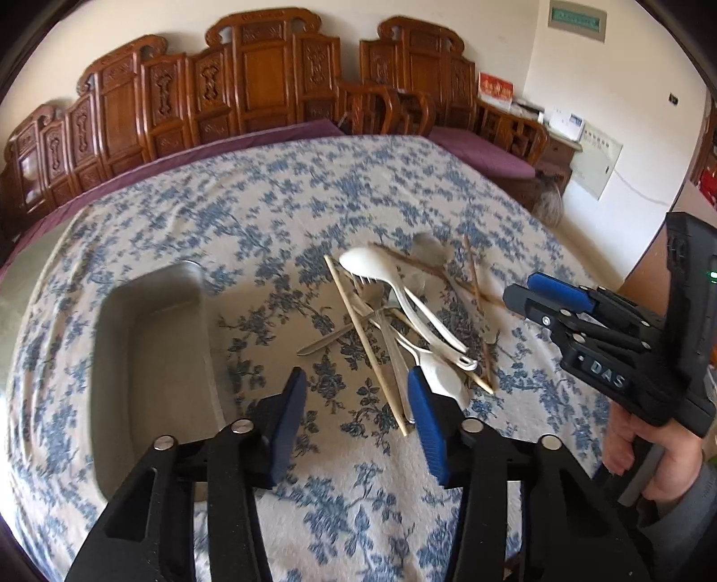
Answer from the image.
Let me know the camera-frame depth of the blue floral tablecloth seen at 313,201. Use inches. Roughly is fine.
Approximately 16 in.
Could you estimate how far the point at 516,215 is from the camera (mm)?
Approximately 437 mm.
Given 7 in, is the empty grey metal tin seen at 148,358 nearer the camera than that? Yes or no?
No.
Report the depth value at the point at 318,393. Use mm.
Approximately 214 mm.
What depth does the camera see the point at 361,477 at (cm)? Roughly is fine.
Approximately 17 cm.
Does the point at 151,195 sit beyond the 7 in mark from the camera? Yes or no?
Yes.
